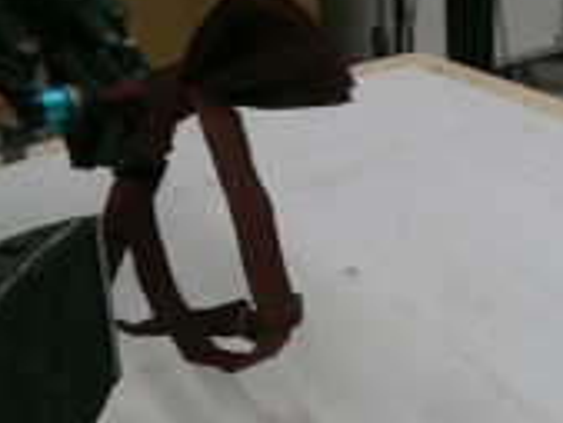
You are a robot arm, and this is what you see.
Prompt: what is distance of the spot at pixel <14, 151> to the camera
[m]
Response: 0.635

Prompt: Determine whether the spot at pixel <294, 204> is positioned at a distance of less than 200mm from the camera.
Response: No.

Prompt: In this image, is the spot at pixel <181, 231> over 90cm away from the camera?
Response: No.

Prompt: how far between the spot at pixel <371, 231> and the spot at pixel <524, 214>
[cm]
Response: 9.4

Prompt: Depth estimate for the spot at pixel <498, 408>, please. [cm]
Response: 28.8

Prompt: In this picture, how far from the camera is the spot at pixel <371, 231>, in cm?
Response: 43.3

